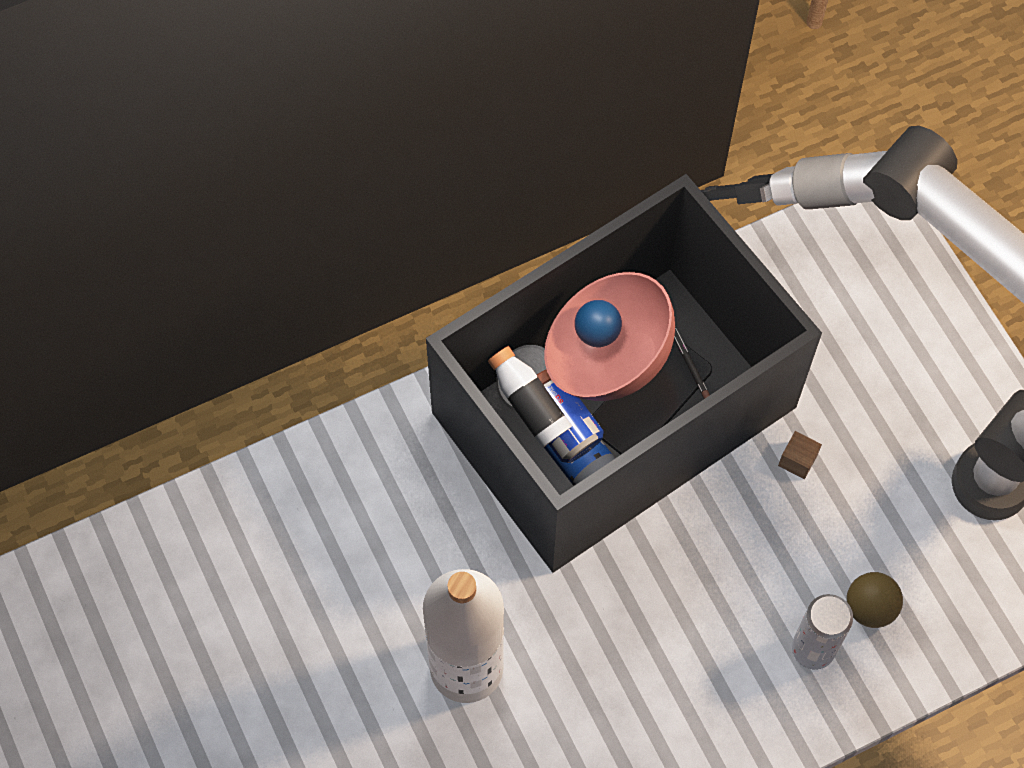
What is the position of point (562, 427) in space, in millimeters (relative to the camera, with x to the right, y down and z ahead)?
(58, 50, 2268)

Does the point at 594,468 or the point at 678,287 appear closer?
the point at 594,468

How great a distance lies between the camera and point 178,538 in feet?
7.91

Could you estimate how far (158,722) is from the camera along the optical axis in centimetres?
231.9

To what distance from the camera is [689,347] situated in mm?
2433

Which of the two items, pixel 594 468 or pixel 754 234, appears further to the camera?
pixel 754 234

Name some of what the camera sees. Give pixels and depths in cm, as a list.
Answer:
- ball (875, 599): 231.7 cm
- bottle (464, 635): 210.7 cm

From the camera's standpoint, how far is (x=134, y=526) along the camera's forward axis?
2.42 metres

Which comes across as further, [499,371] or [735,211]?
[735,211]

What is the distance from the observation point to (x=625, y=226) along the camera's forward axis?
2351 millimetres

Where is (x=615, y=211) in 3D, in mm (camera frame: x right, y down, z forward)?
(171, -285, 3248)

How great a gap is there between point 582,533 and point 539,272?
1.028ft

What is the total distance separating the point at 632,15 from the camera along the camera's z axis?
2.73 m

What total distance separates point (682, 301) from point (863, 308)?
234mm

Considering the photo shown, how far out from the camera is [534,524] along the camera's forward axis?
2334 mm

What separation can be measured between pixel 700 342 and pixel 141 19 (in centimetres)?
80.6

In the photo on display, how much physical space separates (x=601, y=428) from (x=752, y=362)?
0.889ft

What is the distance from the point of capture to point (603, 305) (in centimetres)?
232.6
